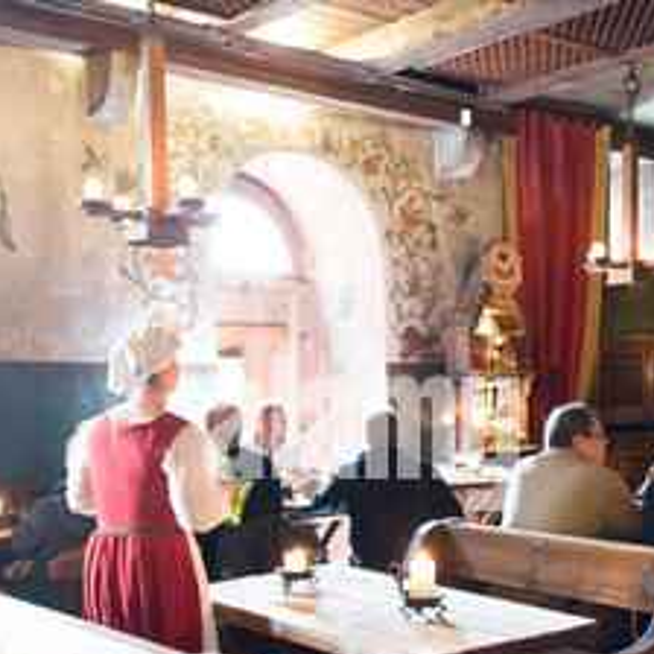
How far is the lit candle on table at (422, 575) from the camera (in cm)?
321.2
